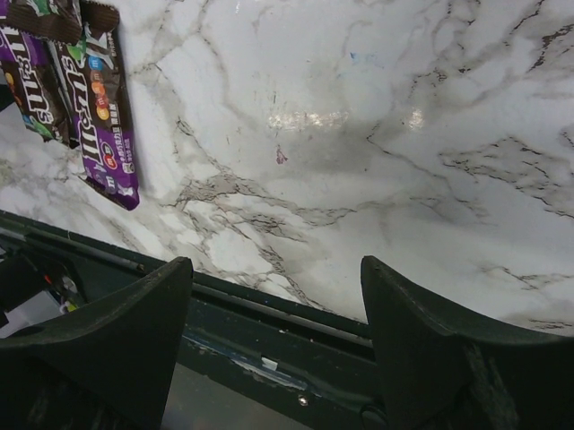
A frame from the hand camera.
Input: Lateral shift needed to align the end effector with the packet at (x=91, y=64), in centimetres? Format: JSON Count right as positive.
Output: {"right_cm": -11.2}
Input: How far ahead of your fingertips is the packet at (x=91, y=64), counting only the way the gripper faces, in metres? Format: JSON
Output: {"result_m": 0.124}
